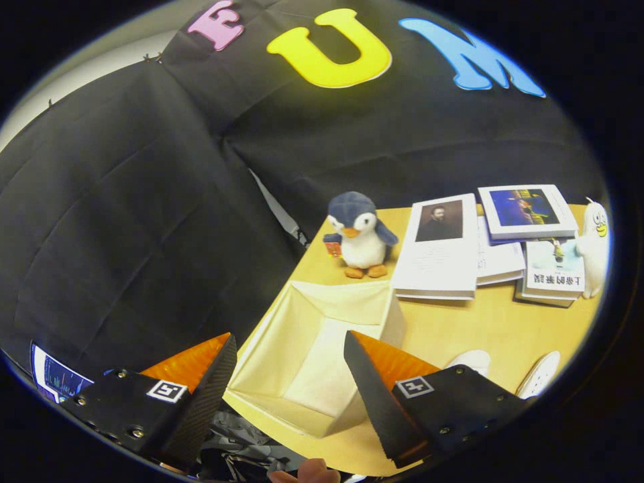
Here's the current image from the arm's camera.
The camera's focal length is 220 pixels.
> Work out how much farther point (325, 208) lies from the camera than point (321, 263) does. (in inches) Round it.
around 11 in
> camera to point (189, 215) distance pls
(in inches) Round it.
around 29 in
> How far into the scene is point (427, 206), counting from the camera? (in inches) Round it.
around 20 in
